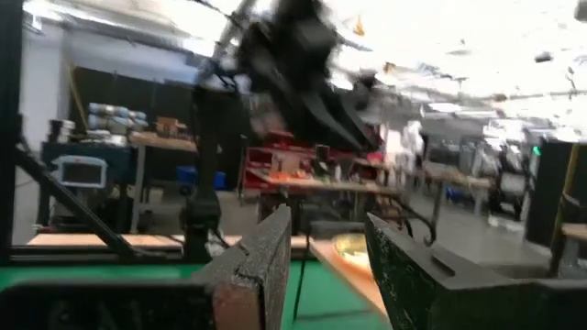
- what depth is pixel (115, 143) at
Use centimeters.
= 232
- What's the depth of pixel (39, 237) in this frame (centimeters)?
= 66
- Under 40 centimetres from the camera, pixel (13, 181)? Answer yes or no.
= no
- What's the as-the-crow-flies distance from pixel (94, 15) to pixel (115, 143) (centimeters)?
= 271
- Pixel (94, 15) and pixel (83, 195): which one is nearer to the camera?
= pixel (83, 195)
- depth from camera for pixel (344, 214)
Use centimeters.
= 401
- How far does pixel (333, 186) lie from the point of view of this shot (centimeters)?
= 325
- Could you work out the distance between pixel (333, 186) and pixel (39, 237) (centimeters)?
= 277
